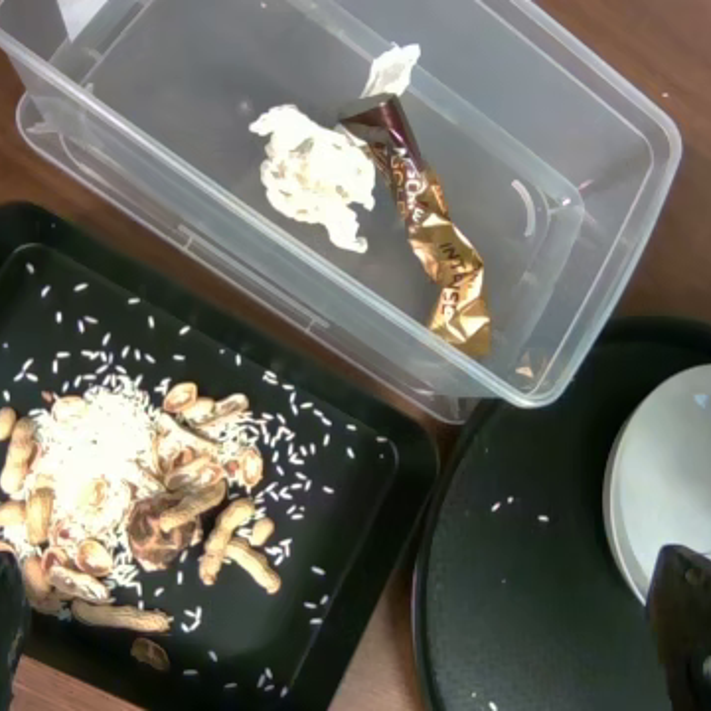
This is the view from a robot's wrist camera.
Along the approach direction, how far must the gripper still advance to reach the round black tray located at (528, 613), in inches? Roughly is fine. around 8 inches
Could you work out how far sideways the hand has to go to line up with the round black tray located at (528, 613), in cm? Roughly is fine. right by 12 centimeters
